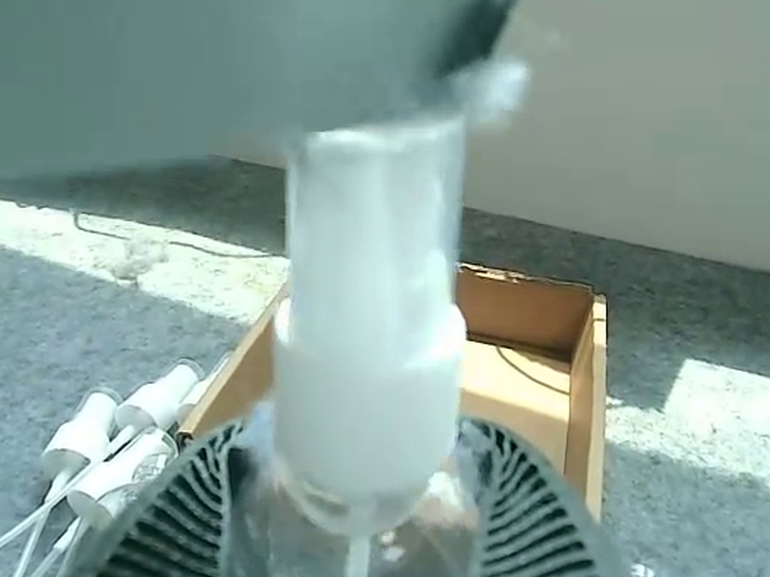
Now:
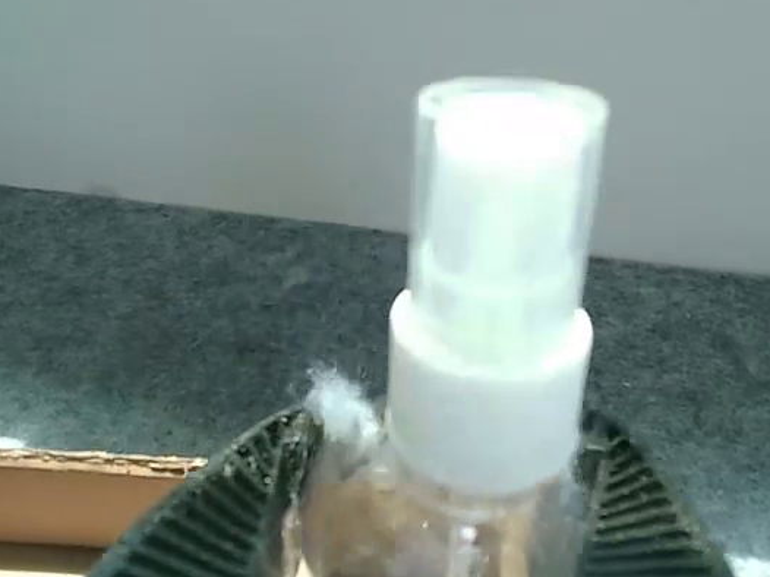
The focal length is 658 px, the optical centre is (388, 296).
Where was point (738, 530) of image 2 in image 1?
[717, 356]
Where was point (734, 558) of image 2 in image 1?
[713, 364]
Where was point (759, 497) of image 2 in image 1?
[732, 348]
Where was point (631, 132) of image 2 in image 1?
[683, 175]
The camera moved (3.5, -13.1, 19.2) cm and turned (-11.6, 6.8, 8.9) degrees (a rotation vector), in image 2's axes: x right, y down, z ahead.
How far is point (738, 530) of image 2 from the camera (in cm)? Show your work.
In image 1: (717, 356)
Lens distortion: small
Without the rotation = (717, 356) rotated by (11.6, -6.8, -8.9) degrees = (622, 179)
Disparity in y = 179 - 530 = -351 px
Pixels from centre = 179 - 296 = -117 px
Depth = (focal length * move down - pixels from centre * move ahead) / disparity = (658 * (-13.1) - (-117) * 19.2) / (-351) = (-8619.8 - (-2246.4)) / (-351) = -6373.4 / (-351) = 18.2 cm
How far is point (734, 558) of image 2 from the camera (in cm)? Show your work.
In image 1: (713, 364)
Lens distortion: small
Without the rotation = (713, 364) rotated by (11.6, -6.8, -8.9) degrees = (619, 187)
Disparity in y = 187 - 558 = -371 px
Pixels from centre = 187 - 296 = -109 px
Depth = (focal length * move down - pixels from centre * move ahead) / disparity = (658 * (-13.1) - (-109) * 19.2) / (-371) = (-8619.8 - (-2092.8)) / (-371) = -6527 / (-371) = 17.6 cm
